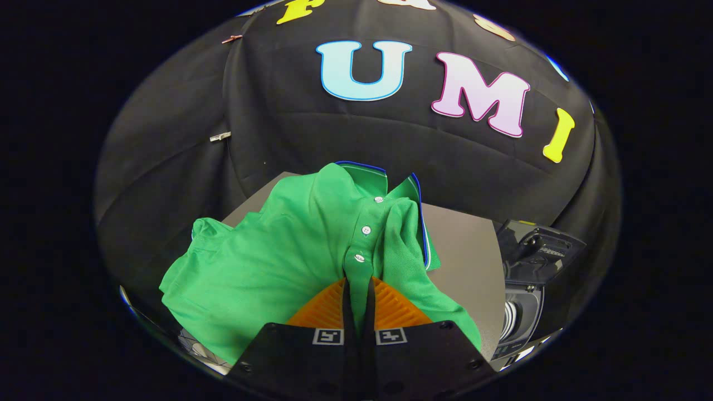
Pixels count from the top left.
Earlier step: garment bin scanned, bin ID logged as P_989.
In this picture, how far from the camera is pixel (500, 179), in inches?

24.0

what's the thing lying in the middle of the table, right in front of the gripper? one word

Shirt

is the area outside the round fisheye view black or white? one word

Black

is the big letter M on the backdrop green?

No, it's pink/light purple

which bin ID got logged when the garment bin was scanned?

P_989

depth from camera for pixel (270, 327)
Report lengths in inches.

2.4

Compute the depth of pixel (206, 182) in camera coordinates. Report lengths in inches.

28.1

Find the distance between the grey table seen at (468, 262) and the camera. Report lengths in inches.

8.7

